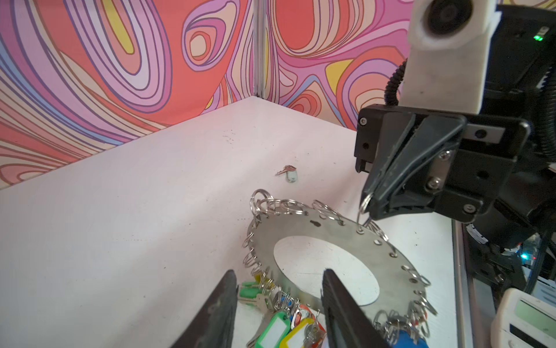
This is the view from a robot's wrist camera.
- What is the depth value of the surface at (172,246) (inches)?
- Approx. 12 in.
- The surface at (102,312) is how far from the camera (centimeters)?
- Approx. 23 cm.
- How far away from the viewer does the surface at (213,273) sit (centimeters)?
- Approx. 27 cm.
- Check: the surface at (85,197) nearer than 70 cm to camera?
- Yes.
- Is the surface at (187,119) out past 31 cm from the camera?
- Yes.
